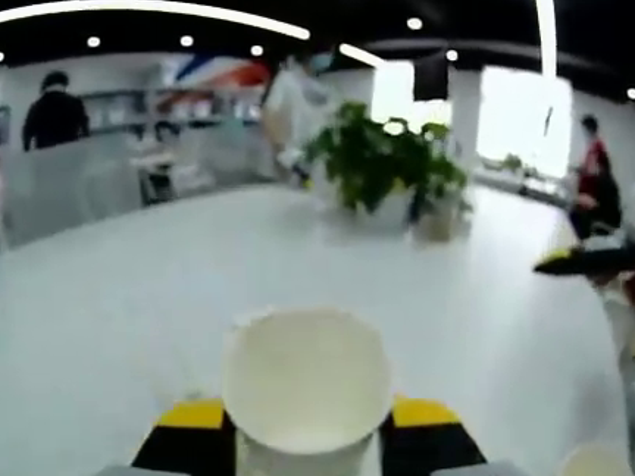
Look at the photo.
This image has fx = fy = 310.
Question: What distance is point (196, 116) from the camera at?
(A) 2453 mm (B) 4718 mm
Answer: (B) 4718 mm

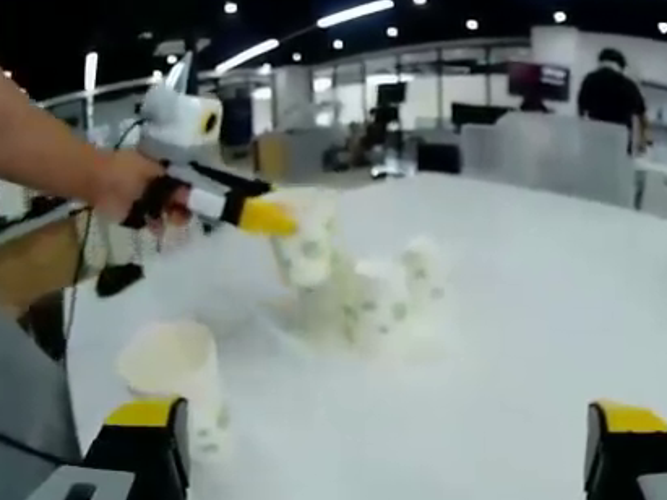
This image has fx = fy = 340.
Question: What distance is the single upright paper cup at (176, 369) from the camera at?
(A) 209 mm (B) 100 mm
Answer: (A) 209 mm

